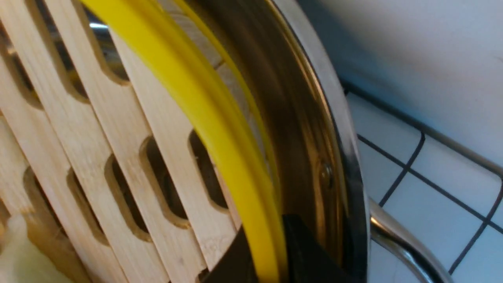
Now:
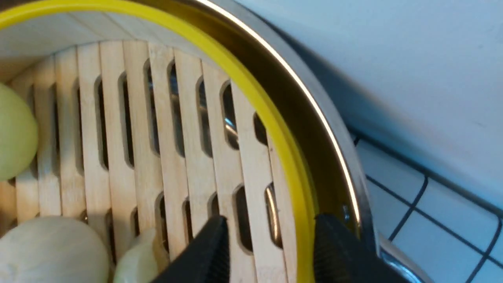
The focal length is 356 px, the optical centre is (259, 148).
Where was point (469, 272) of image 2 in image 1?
[468, 239]
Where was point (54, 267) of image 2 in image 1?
out of view
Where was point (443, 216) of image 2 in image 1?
[441, 178]
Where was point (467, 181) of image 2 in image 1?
[470, 139]
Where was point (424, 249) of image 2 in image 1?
[418, 214]
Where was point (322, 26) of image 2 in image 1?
out of view
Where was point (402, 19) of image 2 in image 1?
out of view
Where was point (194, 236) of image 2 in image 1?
on the gripper
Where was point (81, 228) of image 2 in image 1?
hidden
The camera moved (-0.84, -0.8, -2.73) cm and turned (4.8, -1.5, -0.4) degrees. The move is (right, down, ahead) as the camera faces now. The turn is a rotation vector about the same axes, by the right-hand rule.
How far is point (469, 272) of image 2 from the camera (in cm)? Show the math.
Same point in image 1: (468, 239)
Lens distortion: small
Without the rotation = (468, 239) rotated by (-4.8, 1.5, 0.4) degrees = (486, 275)
Shift in x = 486 - 469 = 17 px
Pixels from centre = 486 - 259 = 227 px
Depth = (focal length * move right - pixels from centre * move ahead) / shift = (356 * (-0.84) - 227 * (-2.73)) / 17 = (-299.04 - (-619.71)) / 17 = 320.67 / 17 = 18.9 cm
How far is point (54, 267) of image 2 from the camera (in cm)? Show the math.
Same point in image 1: out of view, so can't triangulate
Depth by eye ≈ 14.4 cm
